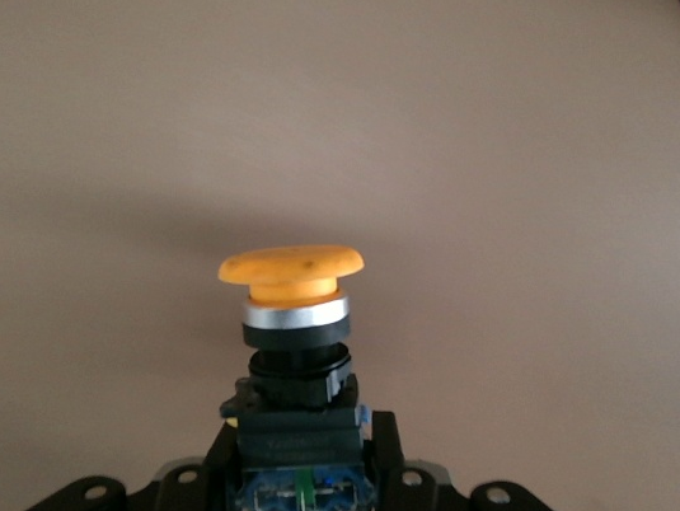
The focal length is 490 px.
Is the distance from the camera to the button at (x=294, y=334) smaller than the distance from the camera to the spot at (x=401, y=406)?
Yes
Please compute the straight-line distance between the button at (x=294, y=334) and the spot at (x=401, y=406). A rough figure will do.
33 cm
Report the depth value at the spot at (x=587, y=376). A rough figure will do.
45 cm
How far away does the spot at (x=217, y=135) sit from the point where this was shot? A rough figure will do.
38 cm
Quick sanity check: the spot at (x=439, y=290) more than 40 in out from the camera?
No
